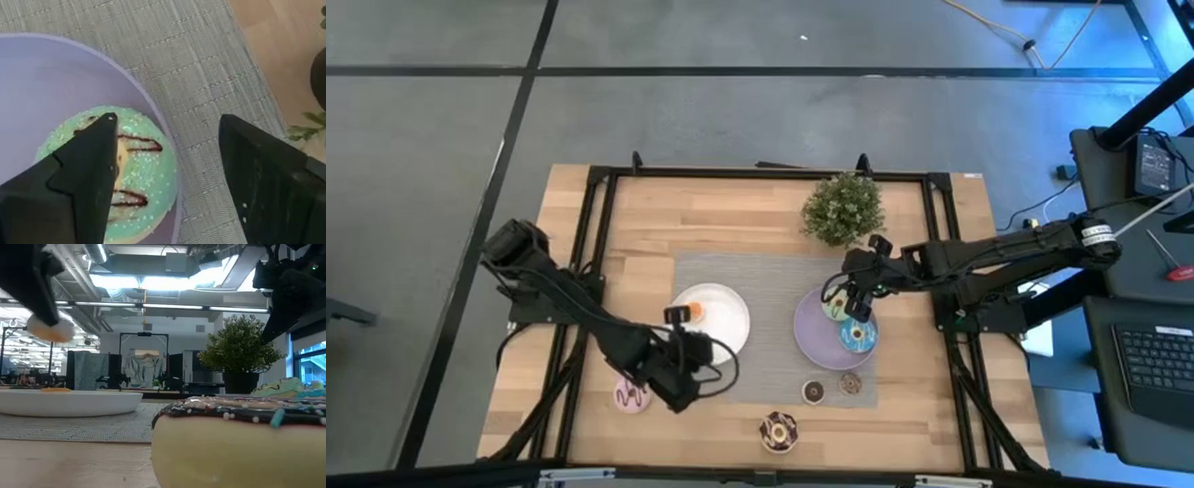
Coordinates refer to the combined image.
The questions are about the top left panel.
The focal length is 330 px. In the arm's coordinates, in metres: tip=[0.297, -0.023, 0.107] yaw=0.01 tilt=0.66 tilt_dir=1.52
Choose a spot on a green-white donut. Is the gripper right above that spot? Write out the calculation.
Green-white donut: at (145, 193)
Going straight down, the gripper lands at: (151, 158)
Gap right in the image ≈ -0.004 m
Gap up in the image ≈ -0.019 m
Image right, in the arm's axes = (cos(yaw), sin(yaw)) = (cos(0.01), sin(0.01)) = (1.000, 0.010)
Image up, in the arm's axes = (-sin(yaw), cos(yaw)) = (-0.010, 1.000)
Move = gap right × image right + gap up × image up = -0.004 × (1.000, 0.010) + (-0.019) × (-0.010, 1.000) = (-0.004, -0.019) m
Target = tip + move = (0.297, -0.023) + (-0.004, -0.019) = (0.293, -0.042) m
Distance to move = √((-0.004)² + (-0.019)²) = 0.019 m
Lined up (within 0.02 m)? 0.019 < 0.02, so yes
